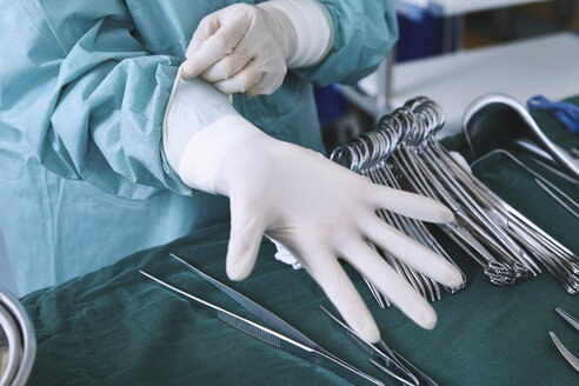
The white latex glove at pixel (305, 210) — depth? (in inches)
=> 23.5 in
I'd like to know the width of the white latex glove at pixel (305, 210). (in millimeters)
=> 104 mm
